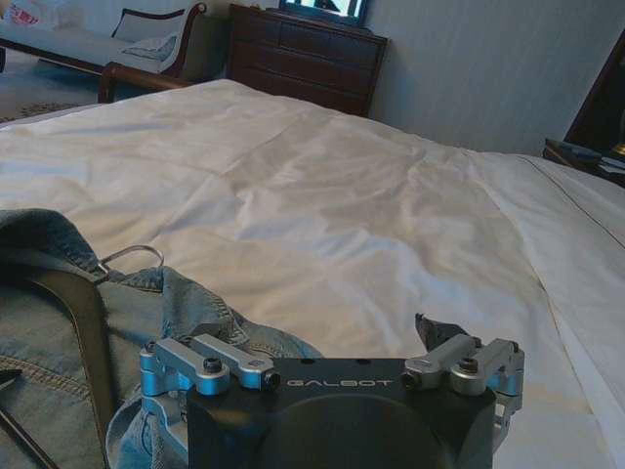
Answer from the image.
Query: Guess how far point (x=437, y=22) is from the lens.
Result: About 2.864 m
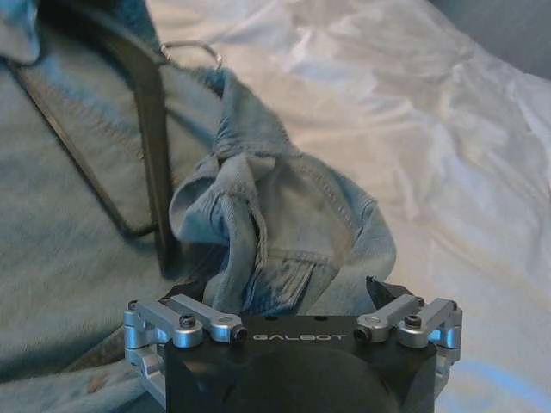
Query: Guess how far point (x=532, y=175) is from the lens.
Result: About 0.593 m
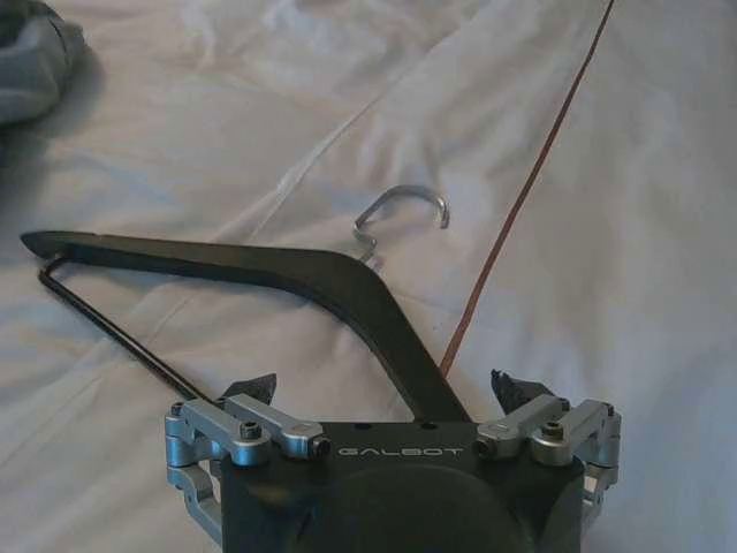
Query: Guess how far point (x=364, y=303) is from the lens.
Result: About 0.283 m
